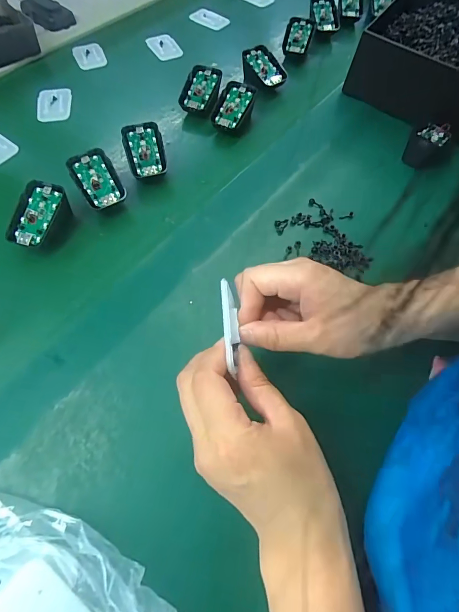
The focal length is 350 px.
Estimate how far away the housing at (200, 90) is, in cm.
48.6
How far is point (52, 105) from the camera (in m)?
0.49
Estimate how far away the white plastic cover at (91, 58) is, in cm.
56.0
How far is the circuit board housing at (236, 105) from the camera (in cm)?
47.0
